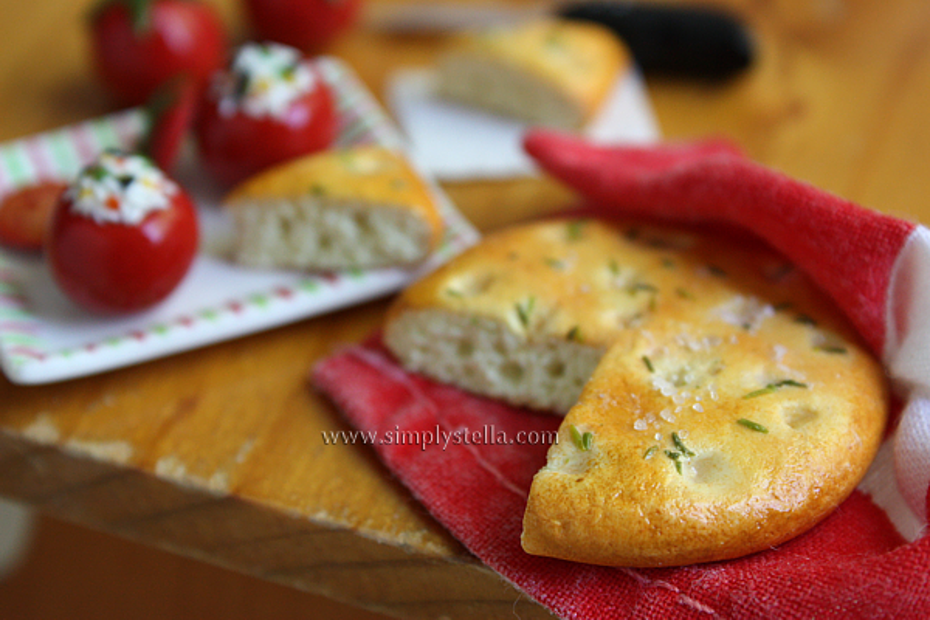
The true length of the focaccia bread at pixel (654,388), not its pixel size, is 1 in.
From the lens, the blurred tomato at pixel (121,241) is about 3 in away.
